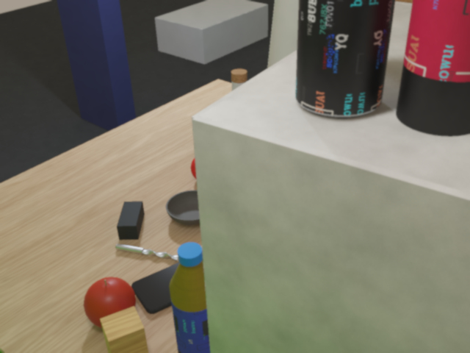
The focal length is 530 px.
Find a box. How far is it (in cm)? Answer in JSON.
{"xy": [131, 220], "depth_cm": 94.9}
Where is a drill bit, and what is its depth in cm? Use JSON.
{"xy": [144, 251], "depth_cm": 91.4}
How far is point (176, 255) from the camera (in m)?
0.904
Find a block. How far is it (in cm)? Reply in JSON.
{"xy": [124, 332], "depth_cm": 69.1}
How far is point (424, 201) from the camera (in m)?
0.316
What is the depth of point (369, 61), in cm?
36.3
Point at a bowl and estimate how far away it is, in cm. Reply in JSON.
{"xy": [184, 207], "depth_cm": 102.3}
